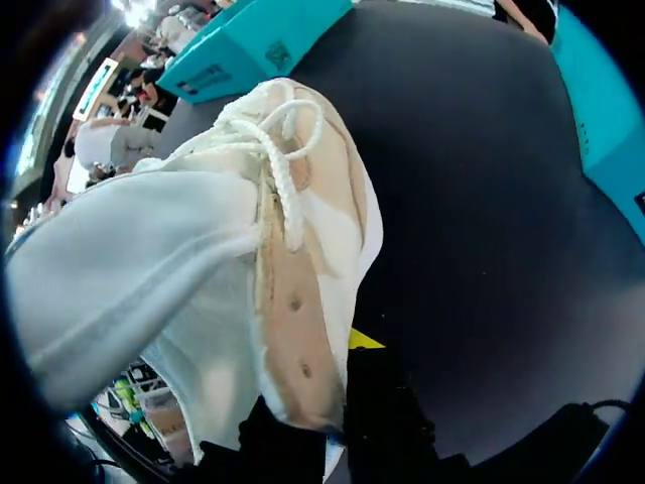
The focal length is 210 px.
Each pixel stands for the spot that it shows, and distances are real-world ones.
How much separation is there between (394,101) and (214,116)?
0.34m

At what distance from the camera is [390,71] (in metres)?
0.18

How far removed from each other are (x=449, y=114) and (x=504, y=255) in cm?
14.2

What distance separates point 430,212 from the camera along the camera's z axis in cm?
16.1

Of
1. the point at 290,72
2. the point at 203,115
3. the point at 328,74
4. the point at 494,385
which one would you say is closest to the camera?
the point at 494,385

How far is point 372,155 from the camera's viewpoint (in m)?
0.18

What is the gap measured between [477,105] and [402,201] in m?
0.14

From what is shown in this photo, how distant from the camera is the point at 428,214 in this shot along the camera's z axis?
16.2 centimetres

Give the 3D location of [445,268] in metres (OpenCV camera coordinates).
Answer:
(0.087, 0.017, 0.154)

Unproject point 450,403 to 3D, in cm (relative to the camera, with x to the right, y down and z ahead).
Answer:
(10.5, 14.4, 13.5)

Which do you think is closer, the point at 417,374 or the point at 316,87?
the point at 417,374

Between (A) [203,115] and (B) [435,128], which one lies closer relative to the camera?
(B) [435,128]

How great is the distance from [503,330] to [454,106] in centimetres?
21.5

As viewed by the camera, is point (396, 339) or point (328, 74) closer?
point (396, 339)

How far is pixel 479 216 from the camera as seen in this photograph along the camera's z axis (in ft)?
0.48

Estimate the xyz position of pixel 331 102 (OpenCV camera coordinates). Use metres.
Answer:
(-0.007, -0.171, 0.207)

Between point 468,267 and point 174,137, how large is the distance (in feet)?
2.18

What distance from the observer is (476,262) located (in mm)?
144

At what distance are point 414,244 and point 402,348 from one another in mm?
89

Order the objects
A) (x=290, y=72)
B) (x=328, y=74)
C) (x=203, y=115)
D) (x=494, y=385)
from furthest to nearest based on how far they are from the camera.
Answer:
(x=203, y=115)
(x=290, y=72)
(x=328, y=74)
(x=494, y=385)

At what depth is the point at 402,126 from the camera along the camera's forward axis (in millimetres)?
174

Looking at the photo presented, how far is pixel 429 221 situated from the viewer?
161mm

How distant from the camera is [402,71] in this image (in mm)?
176
